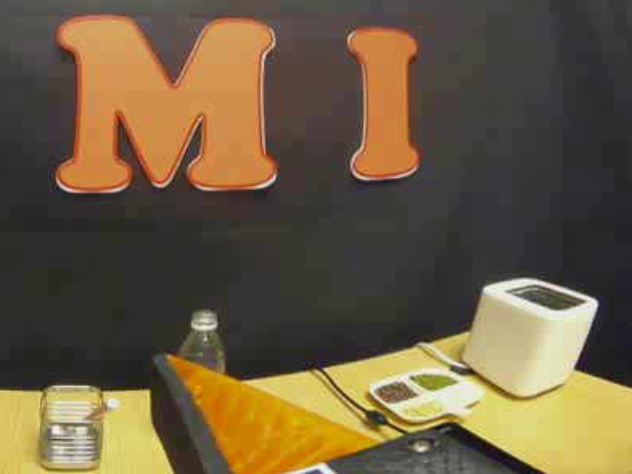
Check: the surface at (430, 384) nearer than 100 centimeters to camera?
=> Yep
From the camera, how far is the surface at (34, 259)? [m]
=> 0.720 meters
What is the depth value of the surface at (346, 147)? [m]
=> 0.891 meters
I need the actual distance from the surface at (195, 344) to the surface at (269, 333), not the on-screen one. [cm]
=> 31.3 centimeters
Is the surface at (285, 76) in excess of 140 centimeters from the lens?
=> Nope
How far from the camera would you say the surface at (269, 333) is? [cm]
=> 90.8 centimeters
